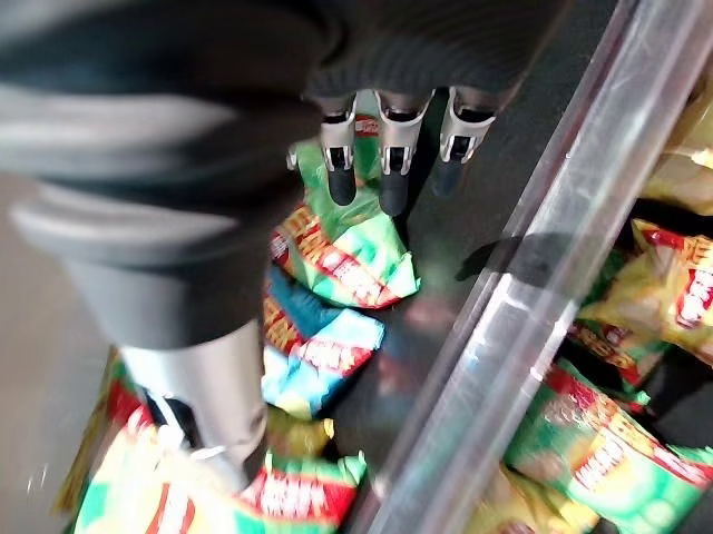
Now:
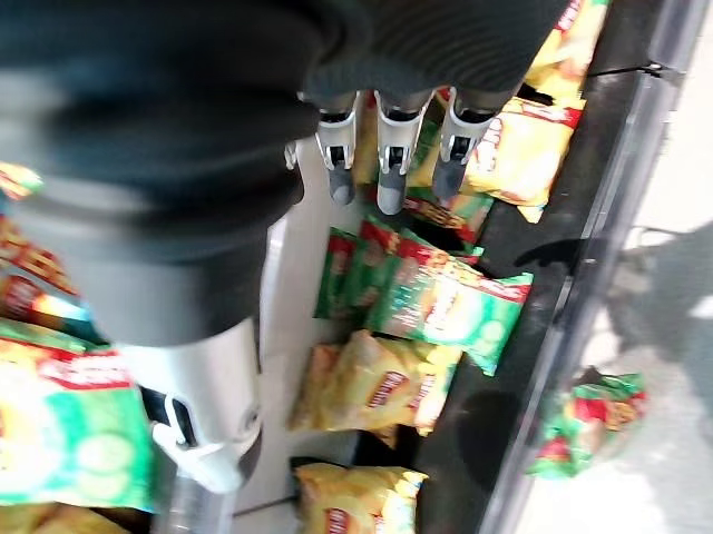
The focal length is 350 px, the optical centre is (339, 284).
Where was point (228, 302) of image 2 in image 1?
on the gripper
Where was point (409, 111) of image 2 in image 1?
on the gripper
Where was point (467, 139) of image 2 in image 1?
on the gripper
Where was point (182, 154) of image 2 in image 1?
on the gripper
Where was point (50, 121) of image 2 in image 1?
on the gripper
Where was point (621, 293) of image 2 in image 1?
out of view
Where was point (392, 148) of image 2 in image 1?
on the gripper
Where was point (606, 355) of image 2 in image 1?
out of view
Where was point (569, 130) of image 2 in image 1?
out of view
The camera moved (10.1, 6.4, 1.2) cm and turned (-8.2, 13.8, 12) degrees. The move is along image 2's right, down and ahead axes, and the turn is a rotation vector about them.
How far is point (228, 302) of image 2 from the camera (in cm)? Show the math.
In image 1: it moves with the camera, so can't triangulate
Estimated depth ~ 6.4 cm
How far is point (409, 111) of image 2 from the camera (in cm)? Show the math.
In image 1: it moves with the camera, so can't triangulate
Estimated depth ~ 14.1 cm
